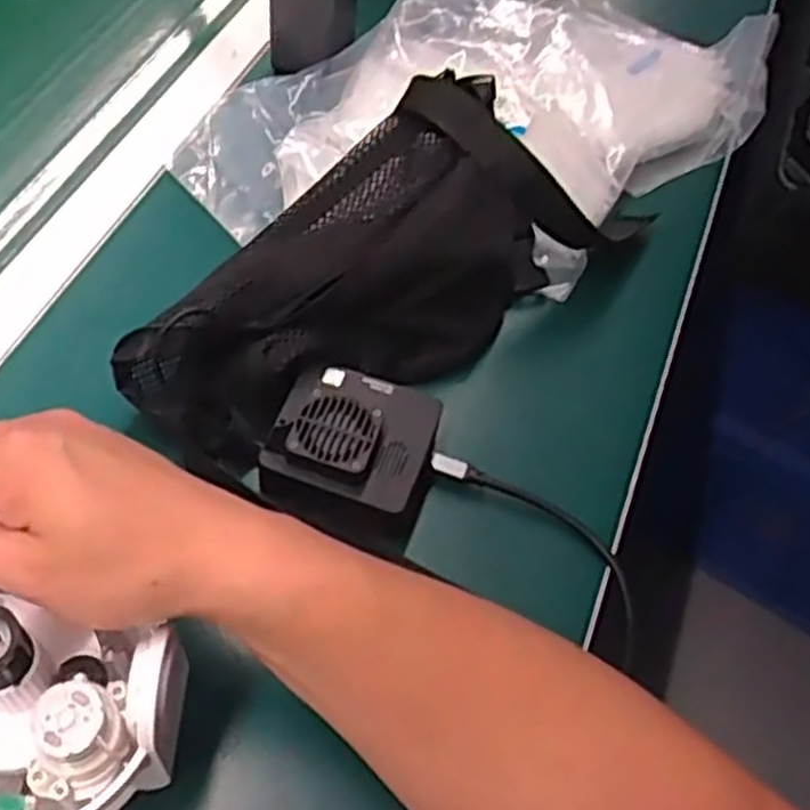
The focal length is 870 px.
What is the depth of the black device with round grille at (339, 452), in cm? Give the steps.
Edges: (269, 434), (427, 489)
Real size: about 8.5 cm
Apparent size = sqrt((427 - 269)^2 + (489 - 434)^2) = 167 px
Distance = focal length * real size / apparent size = 870 * 8.5 / 167 = 44.3 cm
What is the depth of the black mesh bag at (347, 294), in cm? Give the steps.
Edges: (181, 446), (522, 143)
Real size: about 25.2 cm
Apparent size = sqrt((522 - 181)^2 + (446 - 143)^2) = 456 px
Distance = focal length * real size / apparent size = 870 * 25.2 / 456 = 48.1 cm
